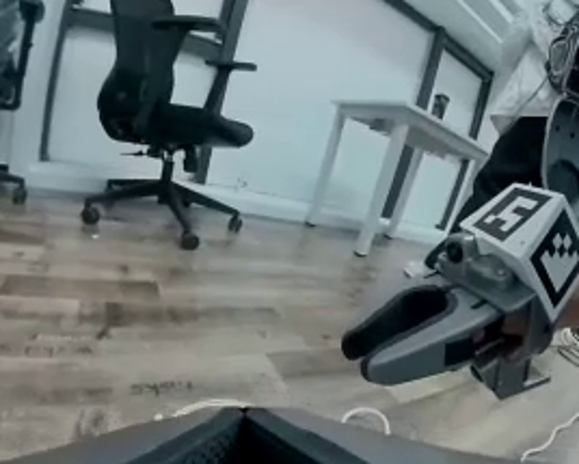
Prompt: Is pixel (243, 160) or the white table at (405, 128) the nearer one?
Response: The white table at (405, 128)

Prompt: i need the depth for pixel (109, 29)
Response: 1.51m

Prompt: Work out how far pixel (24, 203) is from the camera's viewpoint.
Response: 1.07m

